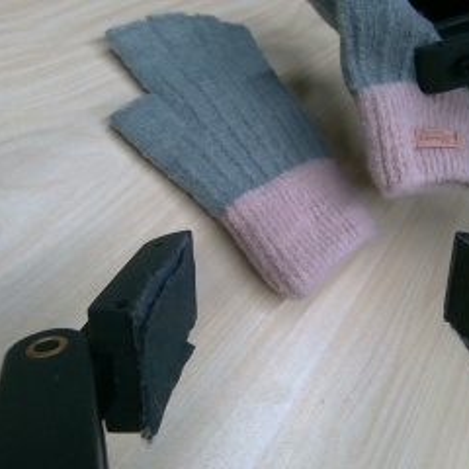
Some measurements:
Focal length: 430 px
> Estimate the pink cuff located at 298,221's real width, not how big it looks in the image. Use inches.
2.0
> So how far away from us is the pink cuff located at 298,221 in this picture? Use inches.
7.8
